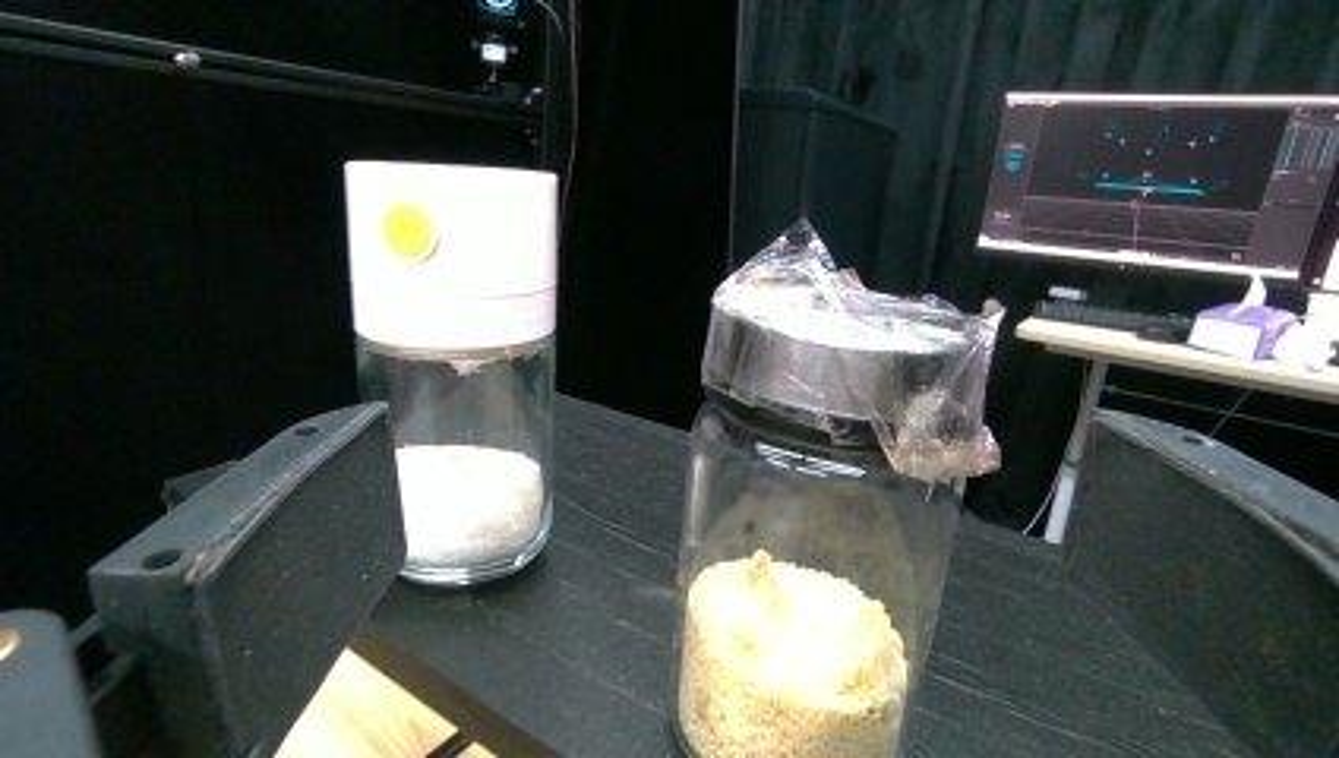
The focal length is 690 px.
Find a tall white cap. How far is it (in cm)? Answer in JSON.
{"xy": [453, 225], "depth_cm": 17.7}
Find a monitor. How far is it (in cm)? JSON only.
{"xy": [1154, 181], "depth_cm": 143.2}
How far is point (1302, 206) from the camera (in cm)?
132.7
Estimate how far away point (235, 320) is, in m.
1.07
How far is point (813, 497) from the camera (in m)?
0.13
